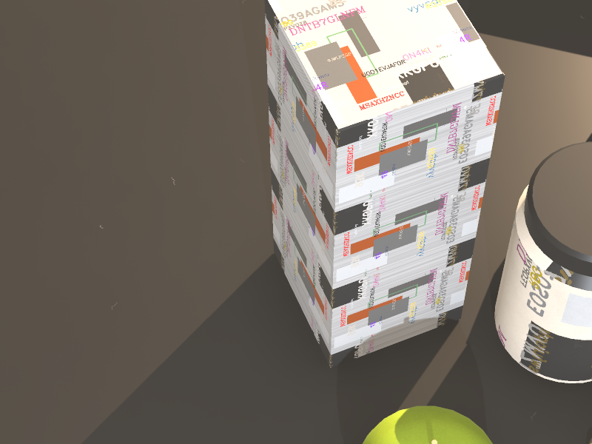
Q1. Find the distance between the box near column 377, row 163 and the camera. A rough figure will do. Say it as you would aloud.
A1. Twenty-two inches

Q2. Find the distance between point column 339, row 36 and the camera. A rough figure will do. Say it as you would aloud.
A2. Twenty-two inches

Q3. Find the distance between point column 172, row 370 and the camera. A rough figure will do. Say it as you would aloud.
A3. Twenty-eight inches

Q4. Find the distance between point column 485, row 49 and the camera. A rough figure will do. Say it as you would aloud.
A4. Twenty-two inches

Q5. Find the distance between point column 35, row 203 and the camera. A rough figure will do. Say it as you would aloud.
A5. Thirty inches

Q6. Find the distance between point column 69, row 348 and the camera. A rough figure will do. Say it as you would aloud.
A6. Twenty-eight inches

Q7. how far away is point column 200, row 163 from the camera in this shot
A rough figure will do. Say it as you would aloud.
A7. Thirty inches

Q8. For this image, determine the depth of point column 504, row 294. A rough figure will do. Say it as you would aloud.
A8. Twenty-seven inches

